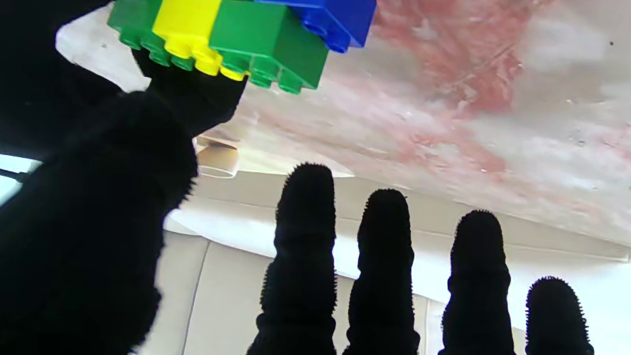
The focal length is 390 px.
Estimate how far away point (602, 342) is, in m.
0.409
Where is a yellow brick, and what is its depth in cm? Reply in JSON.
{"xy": [183, 25], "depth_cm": 14.8}
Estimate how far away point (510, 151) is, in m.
0.259
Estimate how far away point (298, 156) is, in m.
0.526
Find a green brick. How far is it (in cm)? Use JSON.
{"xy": [262, 40], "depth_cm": 13.5}
